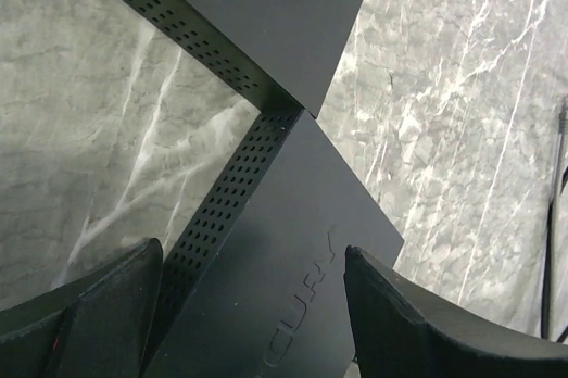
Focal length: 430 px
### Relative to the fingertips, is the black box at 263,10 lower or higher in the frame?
Higher

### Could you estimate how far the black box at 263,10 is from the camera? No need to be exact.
142 mm

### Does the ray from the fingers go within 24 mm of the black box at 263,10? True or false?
False

